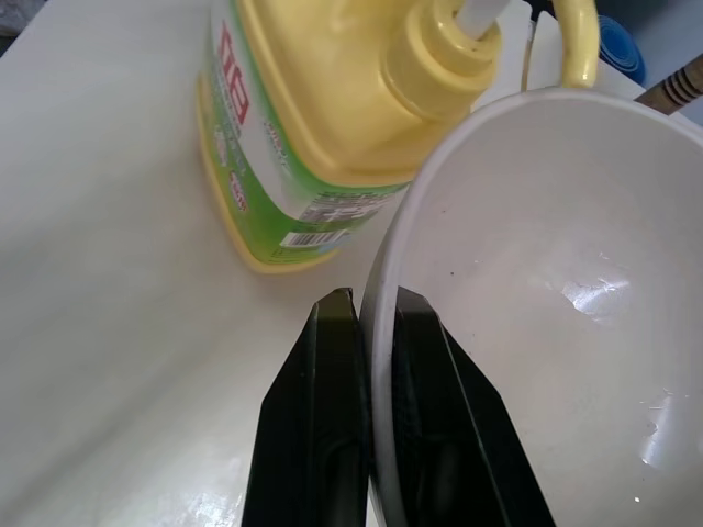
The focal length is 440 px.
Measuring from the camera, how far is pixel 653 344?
0.140 m

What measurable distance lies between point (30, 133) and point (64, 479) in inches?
6.84

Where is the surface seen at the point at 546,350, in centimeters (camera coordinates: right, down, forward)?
(6.4, 2.8, 13.6)

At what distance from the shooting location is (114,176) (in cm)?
23.7

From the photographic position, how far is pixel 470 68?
11.3 centimetres

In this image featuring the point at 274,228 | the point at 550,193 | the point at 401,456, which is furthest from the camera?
the point at 274,228

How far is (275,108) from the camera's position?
139mm

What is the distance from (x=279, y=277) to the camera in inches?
9.77

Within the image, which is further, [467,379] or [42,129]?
[42,129]

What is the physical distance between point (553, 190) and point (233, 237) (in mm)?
161

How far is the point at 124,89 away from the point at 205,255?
0.114 meters

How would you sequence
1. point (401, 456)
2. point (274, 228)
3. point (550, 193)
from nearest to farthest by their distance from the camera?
point (401, 456)
point (550, 193)
point (274, 228)

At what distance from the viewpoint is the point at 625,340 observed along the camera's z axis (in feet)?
0.460

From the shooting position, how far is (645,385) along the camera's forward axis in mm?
138

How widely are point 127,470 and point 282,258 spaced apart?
119 mm

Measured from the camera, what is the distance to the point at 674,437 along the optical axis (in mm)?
134

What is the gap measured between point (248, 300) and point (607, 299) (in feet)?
0.561

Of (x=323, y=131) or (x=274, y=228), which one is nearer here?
(x=323, y=131)

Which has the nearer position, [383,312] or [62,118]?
[383,312]

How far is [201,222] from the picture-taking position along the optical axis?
0.803 feet

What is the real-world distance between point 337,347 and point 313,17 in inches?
4.06

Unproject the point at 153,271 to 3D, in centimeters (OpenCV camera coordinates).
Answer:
(-10.1, 0.5, 22.9)

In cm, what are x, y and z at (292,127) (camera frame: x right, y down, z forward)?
(-1.6, -4.2, 13.5)
